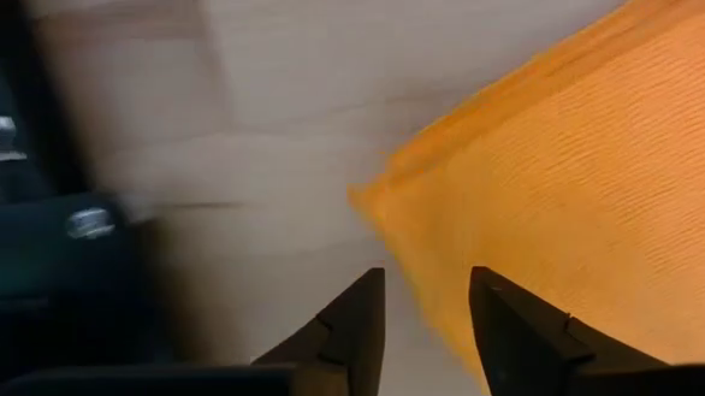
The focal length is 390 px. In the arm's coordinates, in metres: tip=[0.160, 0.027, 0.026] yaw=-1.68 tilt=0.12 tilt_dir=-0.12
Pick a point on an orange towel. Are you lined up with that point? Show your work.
Orange towel: at (584, 184)
Going straight down, the gripper lands at: (415, 246)
Gap right in the picture ≈ 0.060 m
Gap up in the picture ≈ 0.024 m
Picture right, in the arm's axes = (cos(yaw), sin(yaw)) = (cos(-1.68), sin(-1.68)) = (-0.109, -0.994)
Picture up, in the arm's axes = (-sin(yaw), cos(yaw)) = (0.994, -0.109)
Move = gap right * picture right + gap up * picture up = 0.060 * (-0.109, -0.994) + 0.024 * (0.994, -0.109) = (0.017, -0.062) m
Goal = tip + move = (0.160, 0.027) + (0.017, -0.062) = (0.177, -0.035) m
Distance to move = sqrt(0.017^2 + (-0.062)^2) = 0.064 m
Lined up (within 0.02 m)? 0.064 >= 0.02, so no
